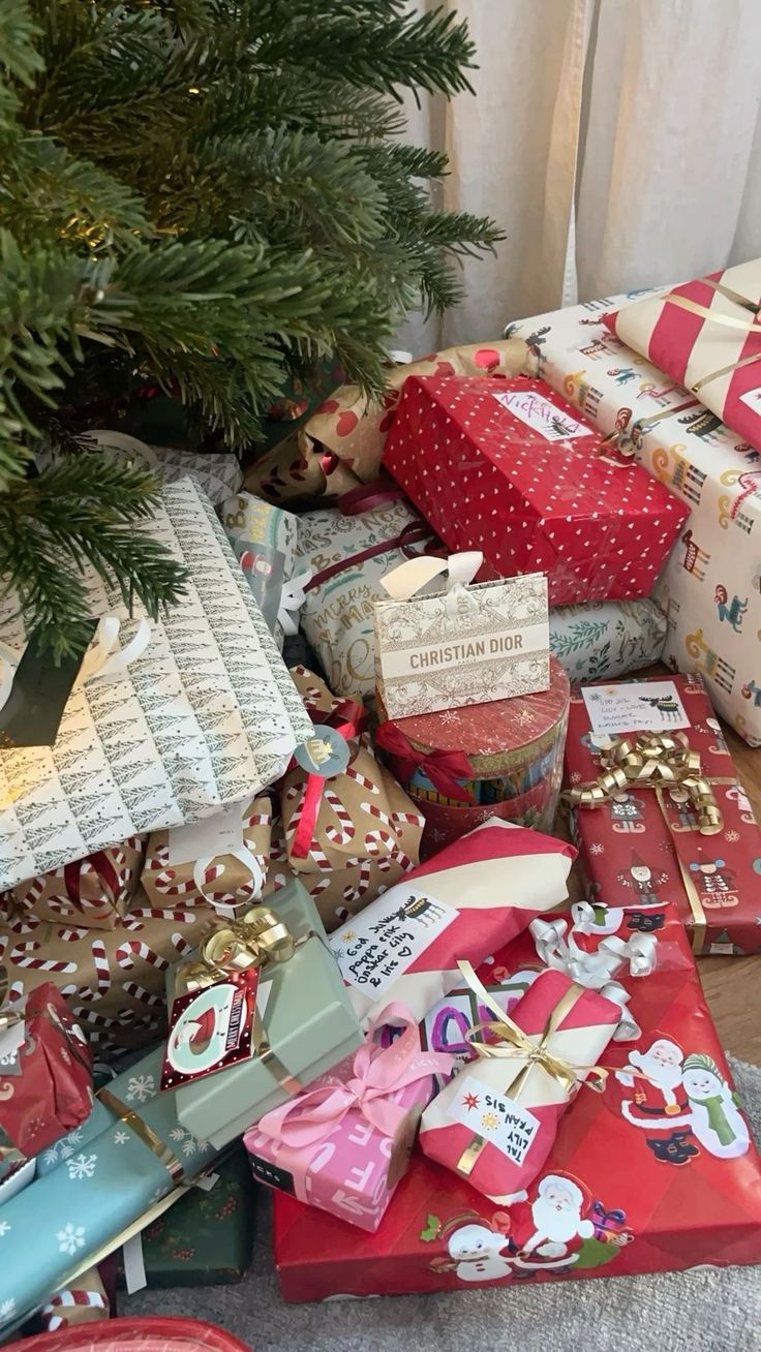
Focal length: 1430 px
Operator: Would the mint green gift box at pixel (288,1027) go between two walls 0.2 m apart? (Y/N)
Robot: Y
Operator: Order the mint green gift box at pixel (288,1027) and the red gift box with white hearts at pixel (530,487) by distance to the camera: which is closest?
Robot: the mint green gift box
